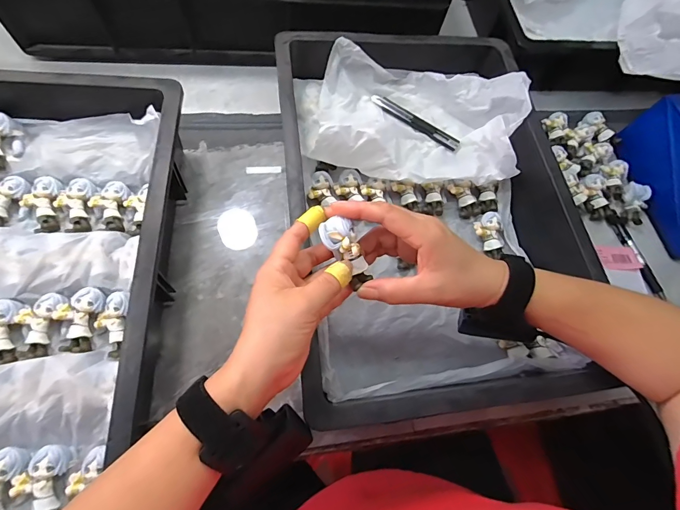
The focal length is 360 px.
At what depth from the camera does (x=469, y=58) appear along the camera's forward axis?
496 millimetres

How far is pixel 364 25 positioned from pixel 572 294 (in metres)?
0.45

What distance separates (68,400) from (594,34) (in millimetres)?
819

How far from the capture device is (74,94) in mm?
394

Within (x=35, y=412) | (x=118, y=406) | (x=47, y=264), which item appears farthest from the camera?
(x=47, y=264)

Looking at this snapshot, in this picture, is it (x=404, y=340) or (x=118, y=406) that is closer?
(x=118, y=406)

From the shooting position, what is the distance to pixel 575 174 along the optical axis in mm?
492

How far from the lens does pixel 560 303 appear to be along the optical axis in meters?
0.29

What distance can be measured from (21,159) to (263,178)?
0.26 metres

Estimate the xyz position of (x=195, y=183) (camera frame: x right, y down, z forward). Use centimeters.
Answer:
(-18.2, -8.9, 45.3)

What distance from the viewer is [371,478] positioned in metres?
0.46

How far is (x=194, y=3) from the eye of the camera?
0.45m

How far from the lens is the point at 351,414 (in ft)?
0.95

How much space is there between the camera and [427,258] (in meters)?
0.28

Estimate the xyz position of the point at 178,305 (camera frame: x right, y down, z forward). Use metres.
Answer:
(-0.175, 0.055, 0.391)

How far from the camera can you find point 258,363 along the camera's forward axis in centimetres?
23.4

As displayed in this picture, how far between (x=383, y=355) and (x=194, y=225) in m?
0.27

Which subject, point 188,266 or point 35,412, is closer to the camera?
point 35,412

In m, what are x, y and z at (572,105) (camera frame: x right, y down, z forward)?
(0.370, -0.238, 0.575)

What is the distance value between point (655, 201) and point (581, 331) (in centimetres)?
31.2

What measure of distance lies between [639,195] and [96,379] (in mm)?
663

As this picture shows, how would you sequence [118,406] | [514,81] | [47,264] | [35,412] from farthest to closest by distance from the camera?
[514,81]
[47,264]
[35,412]
[118,406]

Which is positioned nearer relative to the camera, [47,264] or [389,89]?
[47,264]
